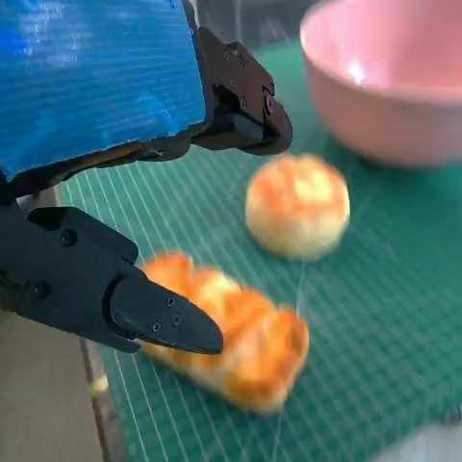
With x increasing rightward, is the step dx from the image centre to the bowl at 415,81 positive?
yes

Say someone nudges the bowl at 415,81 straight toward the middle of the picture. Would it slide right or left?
left

